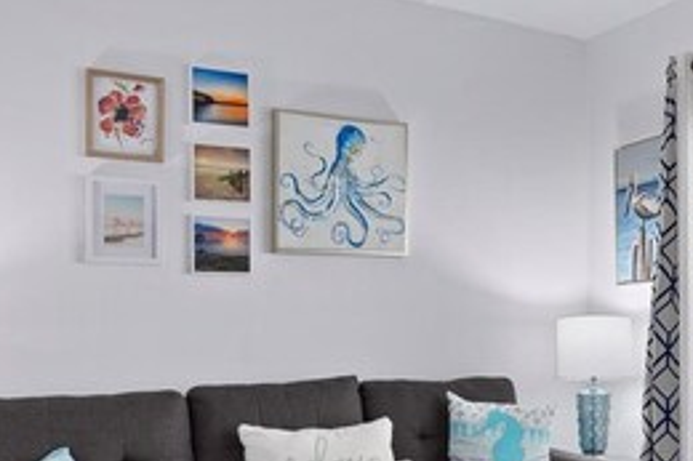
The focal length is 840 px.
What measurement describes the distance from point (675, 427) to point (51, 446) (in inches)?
90.2

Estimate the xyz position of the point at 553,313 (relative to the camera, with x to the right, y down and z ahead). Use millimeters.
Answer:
(1025, 405, 4046)

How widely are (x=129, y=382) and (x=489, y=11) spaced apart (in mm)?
2271

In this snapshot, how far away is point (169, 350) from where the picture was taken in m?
3.40

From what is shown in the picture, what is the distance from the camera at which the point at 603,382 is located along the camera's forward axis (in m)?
3.86

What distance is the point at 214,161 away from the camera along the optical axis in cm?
354

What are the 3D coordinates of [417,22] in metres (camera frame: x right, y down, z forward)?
(0.34, -0.92, 3.94)

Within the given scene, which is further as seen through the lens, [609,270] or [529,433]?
[609,270]

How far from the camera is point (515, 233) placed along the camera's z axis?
4.00m

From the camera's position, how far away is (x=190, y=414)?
315 centimetres

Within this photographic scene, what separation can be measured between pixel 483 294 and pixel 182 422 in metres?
1.52

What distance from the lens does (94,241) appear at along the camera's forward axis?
3362 millimetres

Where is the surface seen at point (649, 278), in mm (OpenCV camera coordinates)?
(1393, 210, 3690)

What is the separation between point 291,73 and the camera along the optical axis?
371 cm

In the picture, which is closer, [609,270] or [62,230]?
[62,230]

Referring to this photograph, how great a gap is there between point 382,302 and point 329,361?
351 mm

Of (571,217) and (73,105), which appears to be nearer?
(73,105)

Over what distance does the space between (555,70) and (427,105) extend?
771mm

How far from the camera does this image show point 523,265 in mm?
4002

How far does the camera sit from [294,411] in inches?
125

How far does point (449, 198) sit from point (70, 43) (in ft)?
5.23
